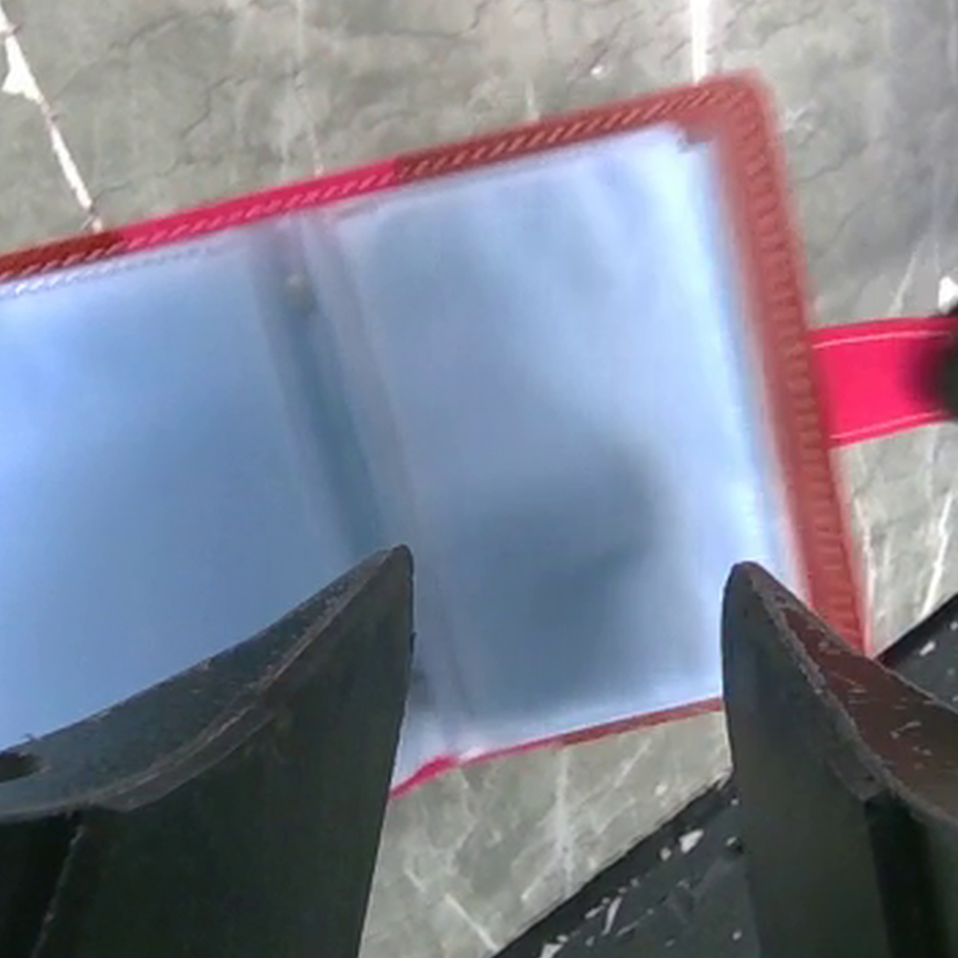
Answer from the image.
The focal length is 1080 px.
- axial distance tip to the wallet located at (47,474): 1.1cm
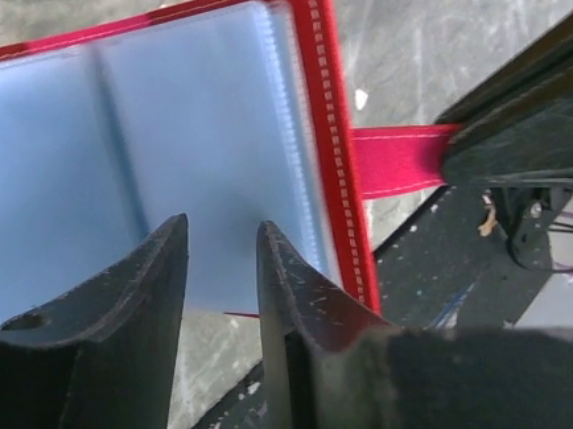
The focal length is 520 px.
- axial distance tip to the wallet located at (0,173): 0.8cm
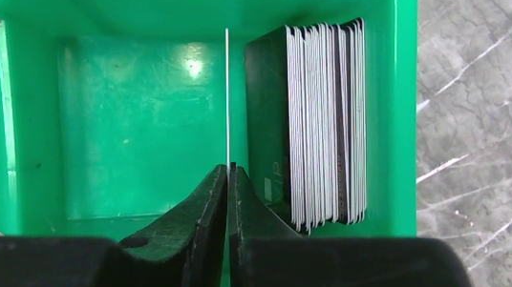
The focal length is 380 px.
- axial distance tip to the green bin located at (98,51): 7.7cm
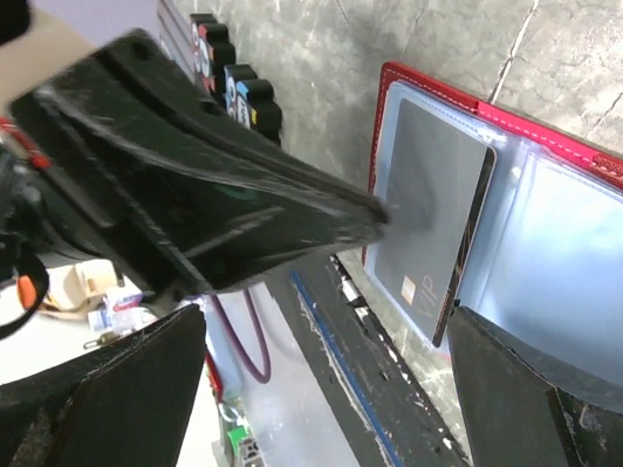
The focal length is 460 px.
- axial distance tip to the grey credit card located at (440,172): 4.7cm
